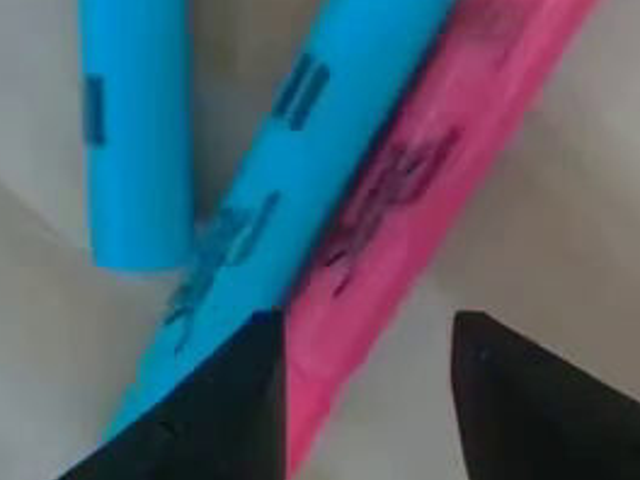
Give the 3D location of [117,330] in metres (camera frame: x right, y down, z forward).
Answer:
(-0.040, 0.018, 0.156)

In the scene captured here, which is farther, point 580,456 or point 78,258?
point 78,258

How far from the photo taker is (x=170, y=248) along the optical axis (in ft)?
0.441

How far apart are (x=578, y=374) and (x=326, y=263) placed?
0.056 m

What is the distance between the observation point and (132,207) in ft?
0.429

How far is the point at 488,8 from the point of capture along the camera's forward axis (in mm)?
122

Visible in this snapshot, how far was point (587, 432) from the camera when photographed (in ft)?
0.233

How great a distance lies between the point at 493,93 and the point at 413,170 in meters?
0.017

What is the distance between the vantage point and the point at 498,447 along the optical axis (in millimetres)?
88

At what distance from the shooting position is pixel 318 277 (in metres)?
0.134

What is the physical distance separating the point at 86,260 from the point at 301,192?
5.0cm

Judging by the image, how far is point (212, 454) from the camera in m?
0.067

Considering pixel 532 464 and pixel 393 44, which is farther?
pixel 393 44

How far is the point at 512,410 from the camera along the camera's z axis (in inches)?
3.27

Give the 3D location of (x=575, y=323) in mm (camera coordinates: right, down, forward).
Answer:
(49, 16, 153)

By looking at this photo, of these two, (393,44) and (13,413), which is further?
(13,413)

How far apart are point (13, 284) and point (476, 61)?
98 millimetres
